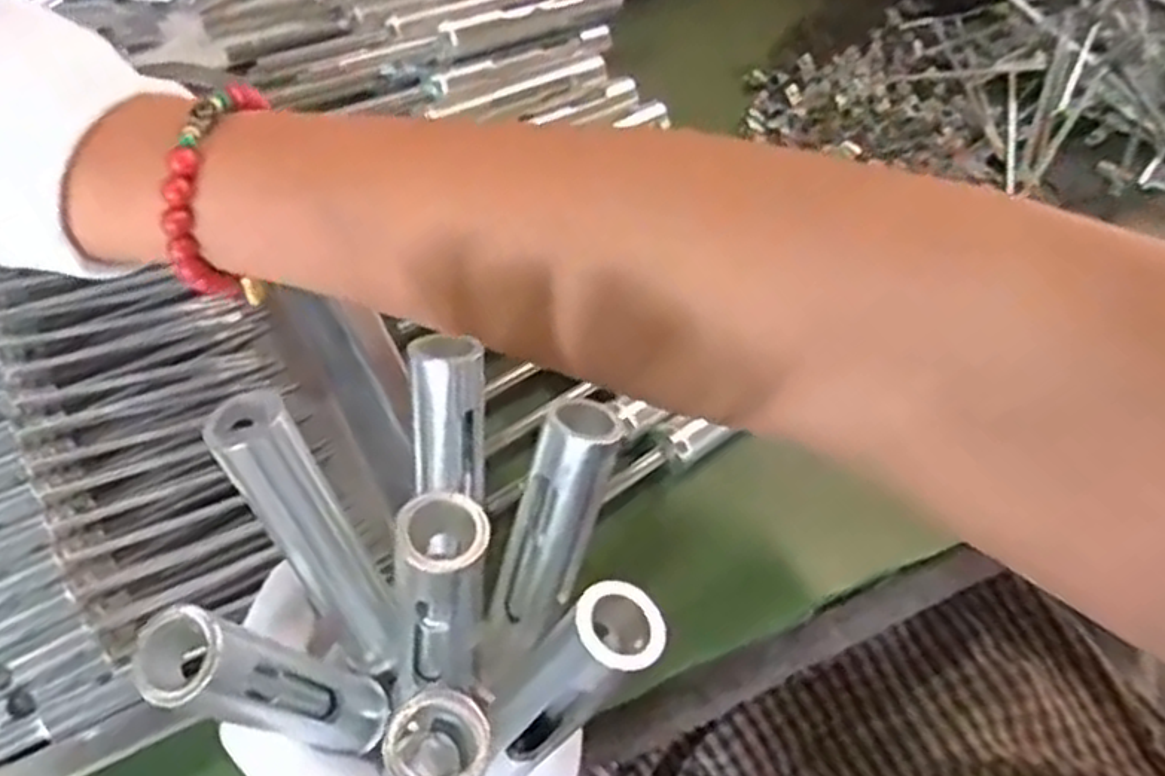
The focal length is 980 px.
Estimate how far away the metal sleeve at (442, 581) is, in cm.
22.0
